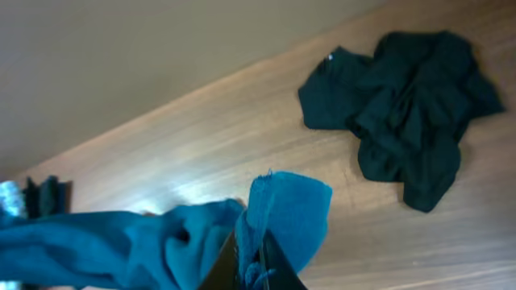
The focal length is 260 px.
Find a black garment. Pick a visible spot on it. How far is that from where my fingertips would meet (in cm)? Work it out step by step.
Where the fingertips would meet: pixel (254, 240), depth ≈ 9.5 cm
Black garment: pixel (404, 97), depth ≈ 41.4 cm
Forward = object depth - fingertip depth = 41.4 - 9.5 = 31.9 cm
Right of the fingertips ≈ 23.7 cm
Down from the fingertips ≈ -11.0 cm
Total distance = √(forward² + right² + down²) = √(31.9² + 23.7² + (-11.0)²) = 41.2 cm
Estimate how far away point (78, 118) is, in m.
0.653
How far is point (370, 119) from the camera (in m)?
0.429
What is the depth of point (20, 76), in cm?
49.7
